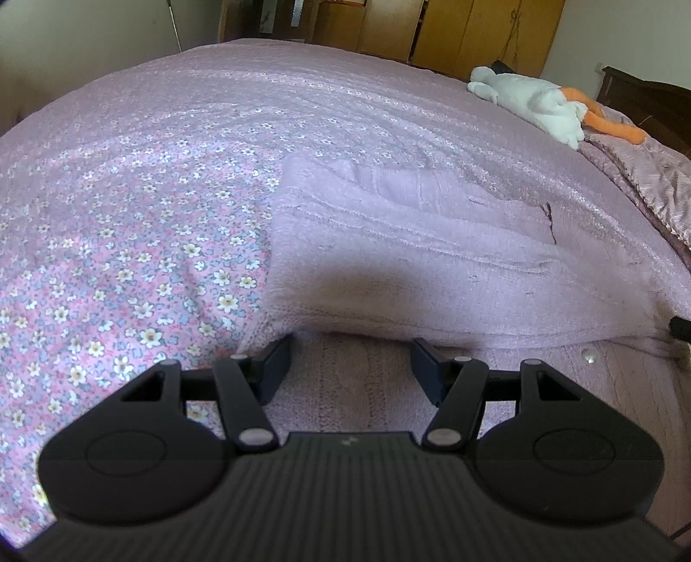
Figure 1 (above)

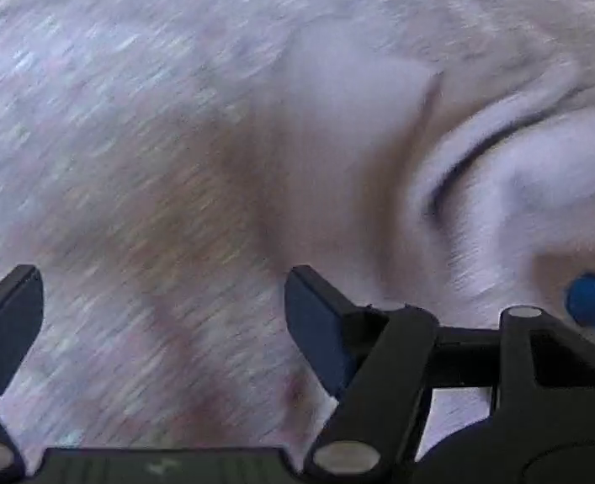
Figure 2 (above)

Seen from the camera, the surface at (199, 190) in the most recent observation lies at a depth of 27 centimetres.
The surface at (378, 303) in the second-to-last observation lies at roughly 18 centimetres from the camera.
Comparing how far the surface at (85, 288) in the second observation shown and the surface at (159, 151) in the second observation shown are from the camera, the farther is the surface at (159, 151) in the second observation shown.
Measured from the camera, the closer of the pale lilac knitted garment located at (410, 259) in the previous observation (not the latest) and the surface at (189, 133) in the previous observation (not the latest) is the pale lilac knitted garment located at (410, 259) in the previous observation (not the latest).
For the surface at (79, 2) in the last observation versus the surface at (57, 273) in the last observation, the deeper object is the surface at (79, 2) in the last observation.
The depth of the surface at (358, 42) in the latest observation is 36 centimetres.
